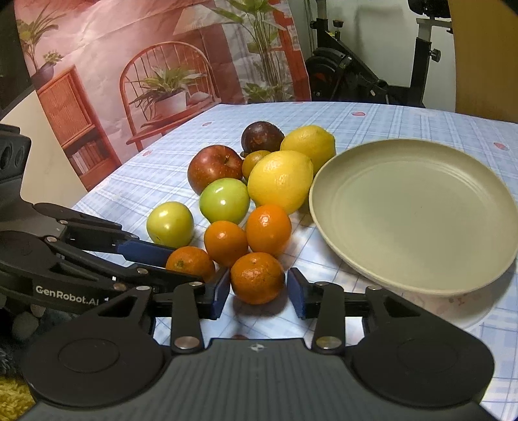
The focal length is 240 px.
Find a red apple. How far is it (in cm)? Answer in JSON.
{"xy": [214, 163], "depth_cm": 24.7}
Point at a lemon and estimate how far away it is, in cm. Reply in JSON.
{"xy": [281, 178], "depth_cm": 20.1}
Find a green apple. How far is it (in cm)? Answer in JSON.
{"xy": [225, 199], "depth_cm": 21.3}
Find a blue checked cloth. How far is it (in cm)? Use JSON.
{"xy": [153, 177], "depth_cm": 39.7}
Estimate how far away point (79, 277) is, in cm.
9.6
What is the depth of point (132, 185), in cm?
40.0
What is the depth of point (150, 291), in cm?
8.7
